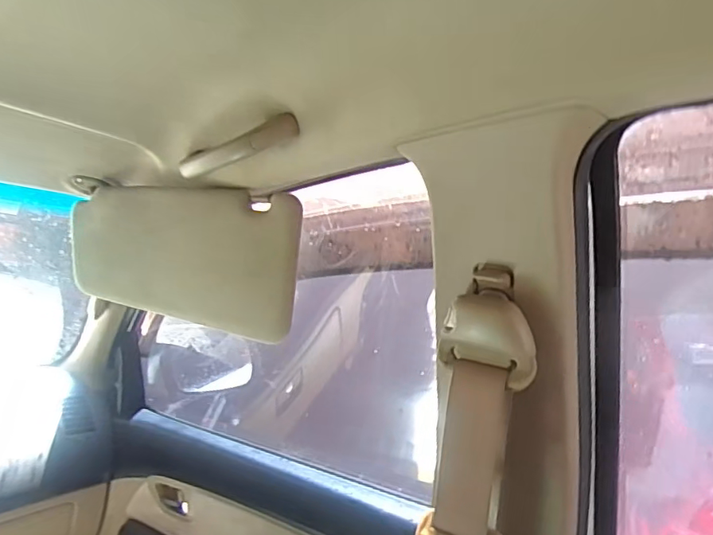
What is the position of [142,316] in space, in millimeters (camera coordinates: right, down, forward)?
(-442, 101, 1069)

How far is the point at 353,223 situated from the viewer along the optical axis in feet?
2.06

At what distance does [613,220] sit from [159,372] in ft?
3.44

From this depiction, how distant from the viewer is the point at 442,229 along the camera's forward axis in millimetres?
465

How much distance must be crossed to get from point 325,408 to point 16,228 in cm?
108.4

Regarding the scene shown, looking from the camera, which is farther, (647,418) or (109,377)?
(647,418)

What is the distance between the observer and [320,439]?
1.69 meters

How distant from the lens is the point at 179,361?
4.077 feet

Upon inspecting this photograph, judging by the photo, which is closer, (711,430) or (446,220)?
(446,220)

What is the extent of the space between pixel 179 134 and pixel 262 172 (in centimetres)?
11.4

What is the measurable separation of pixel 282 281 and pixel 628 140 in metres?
0.34

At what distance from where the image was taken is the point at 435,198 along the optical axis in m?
0.46

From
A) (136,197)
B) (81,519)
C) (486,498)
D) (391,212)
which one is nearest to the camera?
(486,498)

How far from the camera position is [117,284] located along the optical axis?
722mm

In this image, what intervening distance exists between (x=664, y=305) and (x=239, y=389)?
1.22m

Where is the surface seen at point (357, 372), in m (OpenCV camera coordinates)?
(0.003, 0.344, 1.733)

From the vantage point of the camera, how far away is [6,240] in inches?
35.02

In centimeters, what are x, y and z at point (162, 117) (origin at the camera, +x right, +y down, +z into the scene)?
(-21.3, -16.5, 58.0)

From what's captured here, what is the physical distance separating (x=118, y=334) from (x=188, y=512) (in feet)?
1.24

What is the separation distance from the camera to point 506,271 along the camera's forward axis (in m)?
0.44

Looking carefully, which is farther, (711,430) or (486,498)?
(711,430)

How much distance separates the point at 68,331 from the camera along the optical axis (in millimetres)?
1176

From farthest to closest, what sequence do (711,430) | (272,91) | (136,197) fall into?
(711,430) → (136,197) → (272,91)
